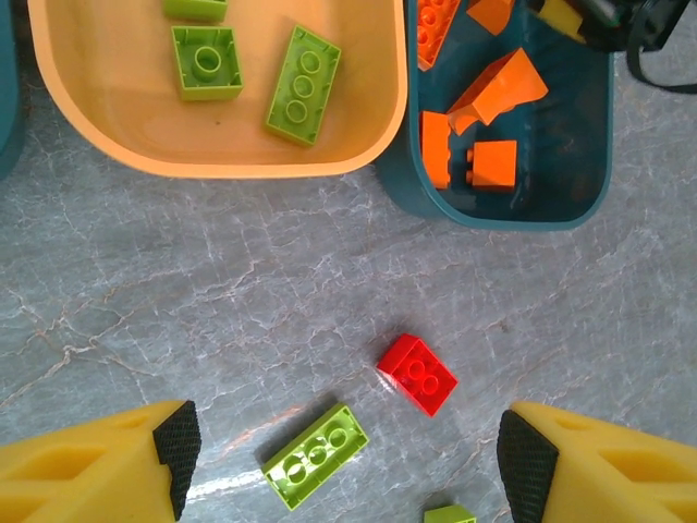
Query: To avoid a collision with the red brick at (418, 374), should the gripper sidestep left or right?
Result: Left.
Query: If the robot picked up the green oblong brick at (315, 455), which way would it have to carry it in the image to reach the red brick at (418, 374), down or up?
Result: Up.
Query: Based on the image, should the gripper go left or right to approach the green oblong brick at (315, 455)?
Result: Left.
